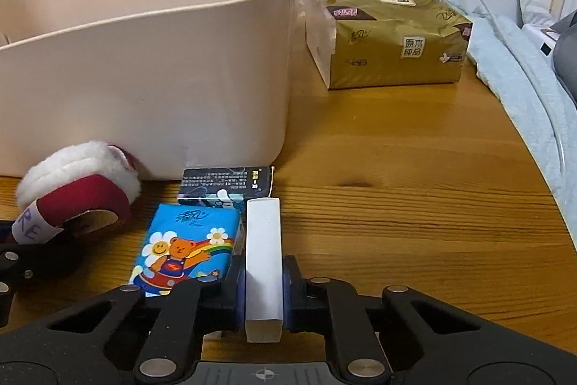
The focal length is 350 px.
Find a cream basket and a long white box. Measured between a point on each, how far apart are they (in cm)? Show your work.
Cream basket: pixel (125, 72), depth ~ 14.6 cm
Long white box: pixel (263, 253), depth ~ 12.8 cm
Gap across the image ~ 9.8 cm
Depth gap = 14.6 - 12.8 = 1.8 cm
Straight-line distance = sqrt(gap across the image**2 + depth gap**2) = sqrt(9.8**2 + 1.8**2) = 10.0 cm
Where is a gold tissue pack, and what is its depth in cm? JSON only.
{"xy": [395, 44], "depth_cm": 24.9}
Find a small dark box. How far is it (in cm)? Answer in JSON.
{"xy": [228, 184], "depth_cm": 18.9}
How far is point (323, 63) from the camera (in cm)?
28.4
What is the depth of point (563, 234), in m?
0.17
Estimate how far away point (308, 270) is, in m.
0.18
